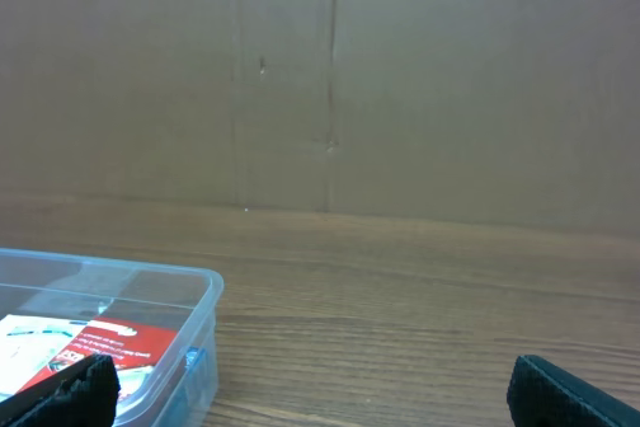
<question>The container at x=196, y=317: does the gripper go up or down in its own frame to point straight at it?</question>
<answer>Down.</answer>
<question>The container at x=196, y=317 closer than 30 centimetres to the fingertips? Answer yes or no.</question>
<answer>Yes.</answer>
